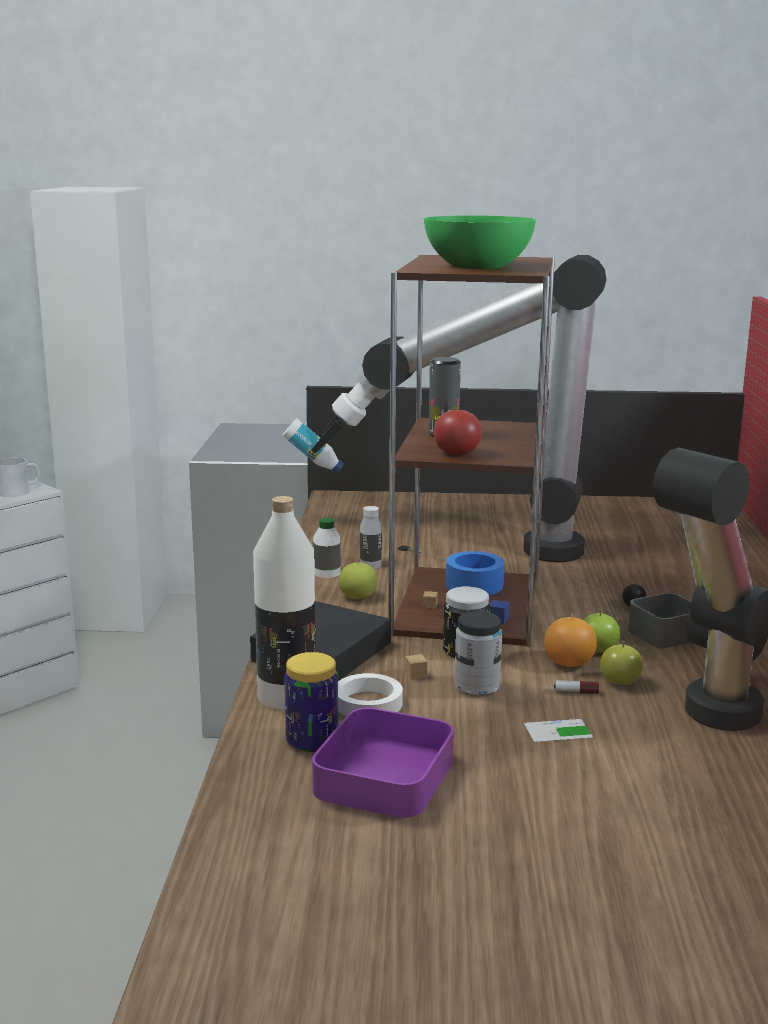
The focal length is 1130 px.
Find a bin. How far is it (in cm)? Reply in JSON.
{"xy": [658, 627], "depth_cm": 186.0}
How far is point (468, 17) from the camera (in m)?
3.702
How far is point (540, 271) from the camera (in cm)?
175.1
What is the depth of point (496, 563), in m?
2.076
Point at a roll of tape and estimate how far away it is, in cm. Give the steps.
Location: (475, 571)
Edge pixels: (446, 569), (503, 574)
Size in pixels = √((503 − 446)² + (574 − 569)²) = 57 px
Physical size ≈ 10.4 cm
Depth = focal length × physical size / size in pixels = 1130 × 10.4 / 57 = 206.2 cm
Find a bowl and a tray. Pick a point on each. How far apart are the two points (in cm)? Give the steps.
Bowl: at (479, 239), depth ≈ 172.5 cm
Tray: at (385, 758), depth ≈ 152.2 cm
Gap in the image plane ≈ 76.5 cm
Depth gap = 172.5 − 152.2 = 20.3 cm
Straight-line distance = √(gap in the image plane² + depth gap²) = √(76.5² + 20.3²) = 79.1 cm
